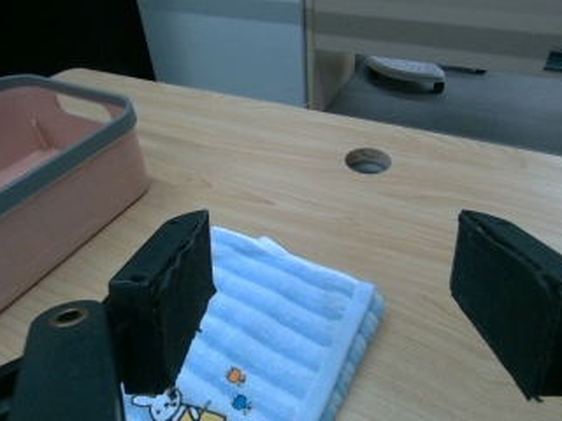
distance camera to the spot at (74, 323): 6.3 centimeters
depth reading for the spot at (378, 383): 23.2 centimeters
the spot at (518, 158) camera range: 39.4 centimeters
